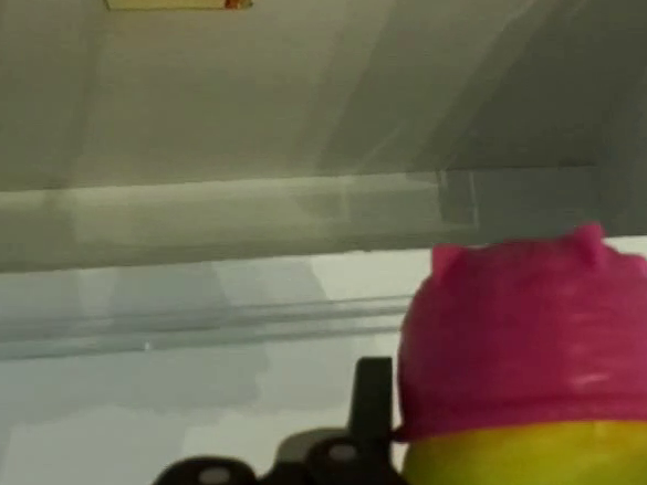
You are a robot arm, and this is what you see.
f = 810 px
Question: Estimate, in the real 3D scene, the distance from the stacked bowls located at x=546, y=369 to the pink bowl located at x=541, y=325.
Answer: About 0.3 inches.

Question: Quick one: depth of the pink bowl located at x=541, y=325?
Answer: About 5.2 inches.

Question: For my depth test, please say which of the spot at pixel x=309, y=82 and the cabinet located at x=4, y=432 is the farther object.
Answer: The spot at pixel x=309, y=82.

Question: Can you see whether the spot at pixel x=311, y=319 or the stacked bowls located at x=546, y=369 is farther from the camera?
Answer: The spot at pixel x=311, y=319.

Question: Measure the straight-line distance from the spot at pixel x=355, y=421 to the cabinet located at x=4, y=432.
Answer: About 7.8 inches.

